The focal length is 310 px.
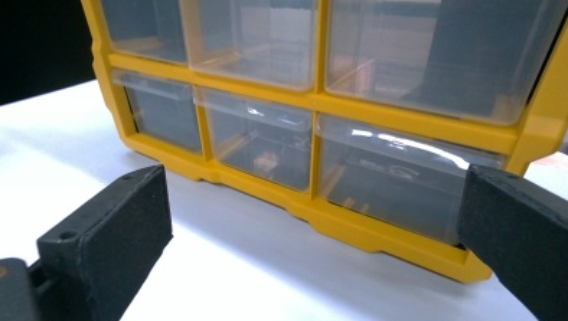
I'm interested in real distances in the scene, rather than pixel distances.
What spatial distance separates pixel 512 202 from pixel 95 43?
0.372 metres

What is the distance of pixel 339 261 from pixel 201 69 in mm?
190

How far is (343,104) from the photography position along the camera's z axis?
20.6 cm

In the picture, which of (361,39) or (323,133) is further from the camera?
(323,133)

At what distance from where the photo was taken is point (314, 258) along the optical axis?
243mm

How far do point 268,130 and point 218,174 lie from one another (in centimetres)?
7.9

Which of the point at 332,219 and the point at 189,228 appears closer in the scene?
the point at 332,219

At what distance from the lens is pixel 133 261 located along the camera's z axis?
0.253 feet

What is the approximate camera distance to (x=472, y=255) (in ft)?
0.660

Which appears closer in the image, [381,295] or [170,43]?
[381,295]

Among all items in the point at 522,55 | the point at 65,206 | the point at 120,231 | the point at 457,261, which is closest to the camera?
the point at 120,231

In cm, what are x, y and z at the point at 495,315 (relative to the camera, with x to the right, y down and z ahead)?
(13.5, 10.0, 20.0)

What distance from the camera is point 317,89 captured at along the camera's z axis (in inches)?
8.41

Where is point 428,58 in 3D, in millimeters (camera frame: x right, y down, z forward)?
(80, -56, 171)

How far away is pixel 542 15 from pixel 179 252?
0.268 m

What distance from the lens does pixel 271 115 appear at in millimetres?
237

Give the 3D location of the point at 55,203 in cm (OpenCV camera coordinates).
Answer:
(-22.3, 4.2, 30.5)

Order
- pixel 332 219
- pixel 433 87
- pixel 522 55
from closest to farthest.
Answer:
pixel 522 55 → pixel 433 87 → pixel 332 219

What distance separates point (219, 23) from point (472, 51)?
0.171 meters

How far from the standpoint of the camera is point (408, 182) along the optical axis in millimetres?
218

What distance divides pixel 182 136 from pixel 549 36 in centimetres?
30.0

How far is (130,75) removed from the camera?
1.042 feet

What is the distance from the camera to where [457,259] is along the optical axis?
20.9cm
